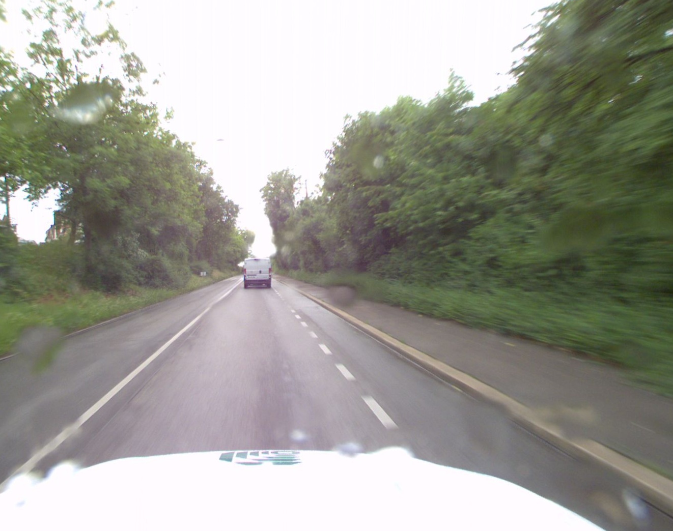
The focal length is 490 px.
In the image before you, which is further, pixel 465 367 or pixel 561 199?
pixel 561 199

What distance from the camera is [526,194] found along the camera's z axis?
10513mm

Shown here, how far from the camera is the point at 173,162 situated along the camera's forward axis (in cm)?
2290

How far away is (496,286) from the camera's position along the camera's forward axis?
11.1 m

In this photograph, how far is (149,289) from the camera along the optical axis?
29.2 meters

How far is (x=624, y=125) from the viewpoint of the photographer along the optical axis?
7553 millimetres

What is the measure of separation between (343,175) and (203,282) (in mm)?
31647

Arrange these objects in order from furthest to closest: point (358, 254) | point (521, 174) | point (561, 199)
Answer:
point (358, 254) → point (521, 174) → point (561, 199)

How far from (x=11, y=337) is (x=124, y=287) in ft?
53.2

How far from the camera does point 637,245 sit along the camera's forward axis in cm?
722

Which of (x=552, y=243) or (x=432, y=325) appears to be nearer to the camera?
(x=552, y=243)

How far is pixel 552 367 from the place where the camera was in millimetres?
6602

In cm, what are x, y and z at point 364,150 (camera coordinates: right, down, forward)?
(82, -389, 1737)

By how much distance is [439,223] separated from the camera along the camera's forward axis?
1399 centimetres

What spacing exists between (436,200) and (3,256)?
13.0m

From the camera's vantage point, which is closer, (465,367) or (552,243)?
(465,367)

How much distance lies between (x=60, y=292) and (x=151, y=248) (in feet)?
56.6

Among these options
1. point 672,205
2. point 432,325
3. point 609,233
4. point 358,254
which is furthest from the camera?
point 358,254

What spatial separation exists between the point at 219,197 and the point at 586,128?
61.7 meters

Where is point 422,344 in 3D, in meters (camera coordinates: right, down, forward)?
(1.37, 1.30, 8.71)

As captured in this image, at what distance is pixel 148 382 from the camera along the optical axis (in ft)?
20.5

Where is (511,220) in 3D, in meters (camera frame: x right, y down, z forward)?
(3.80, -1.00, 11.95)

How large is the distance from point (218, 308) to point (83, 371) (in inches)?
406
